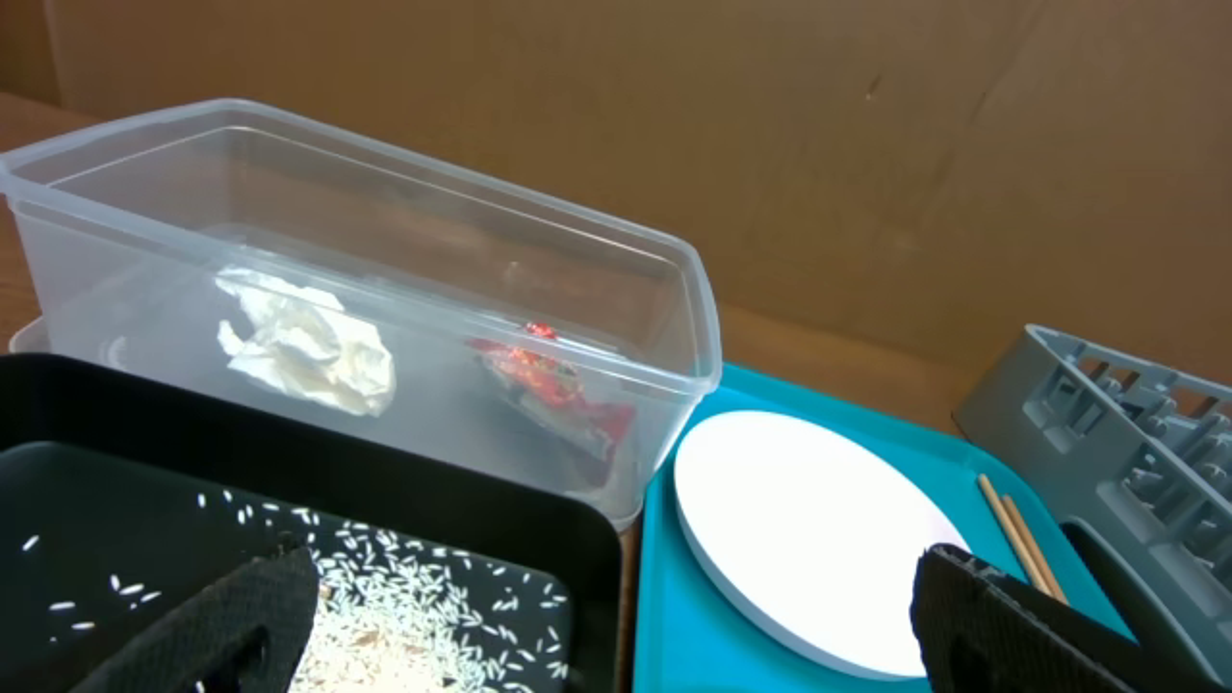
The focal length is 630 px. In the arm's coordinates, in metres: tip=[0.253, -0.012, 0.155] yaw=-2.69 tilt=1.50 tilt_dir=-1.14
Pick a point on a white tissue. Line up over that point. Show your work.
White tissue: at (314, 355)
Going straight down, the gripper lands: below the picture
Error right in the picture ≈ -0.107 m
Error up in the picture ≈ 0.170 m
Picture right, in the arm's axes = (cos(yaw), sin(yaw)) = (cos(-2.69), sin(-2.69)) = (-0.900, -0.436)
Picture up, in the arm's axes = (-sin(yaw), cos(yaw)) = (0.436, -0.900)
Move = error right × picture right + error up × picture up = -0.107 × (-0.900, -0.436) + 0.170 × (0.436, -0.900) = (0.170, -0.106) m
Target = tip + move = (0.253, -0.012) + (0.170, -0.106) = (0.423, -0.118) m
Length of the move = √(0.170² + (-0.106)²) = 0.200 m
Lined up before the move (within 0.02 m)? 0.200 ≥ 0.02, so no
